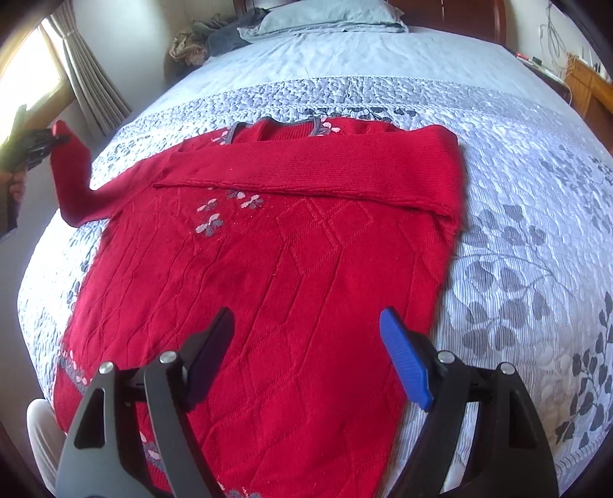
The distance from the camera to the red knit sweater at (291, 268) comes out to 0.190 metres.
Looking at pixel (368, 100) and pixel (373, 333), the one further back is pixel (368, 100).
Measured from the camera, pixel (211, 427) is 0.124 metres away.
Straight-line distance, the red knit sweater at (291, 268) to pixel (368, 100): 0.345 metres.
The actual distance between pixel (174, 150) and pixel (211, 427) is close to 0.435 metres.
Depth-wise, pixel (174, 150) exceeds pixel (235, 405) by 0.227 metres.
Looking through the camera, pixel (362, 344) is about 0.146 metres away.
Measured point to point, pixel (362, 344) and pixel (235, 405) are 0.099 metres apart.
